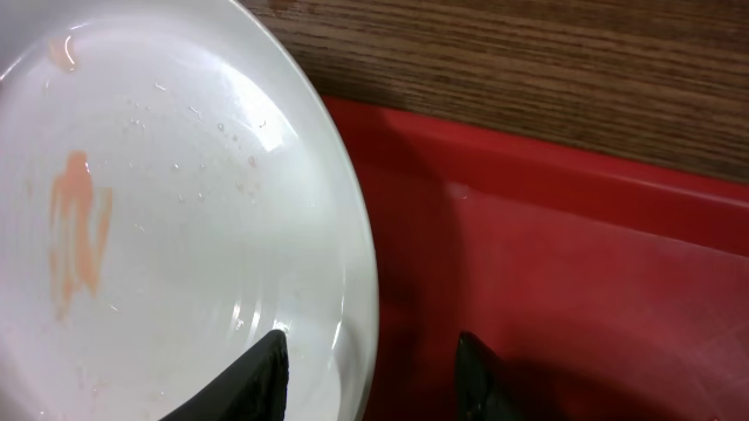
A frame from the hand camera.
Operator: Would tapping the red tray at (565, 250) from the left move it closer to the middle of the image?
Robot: no
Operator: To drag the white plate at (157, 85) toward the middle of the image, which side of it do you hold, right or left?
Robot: right
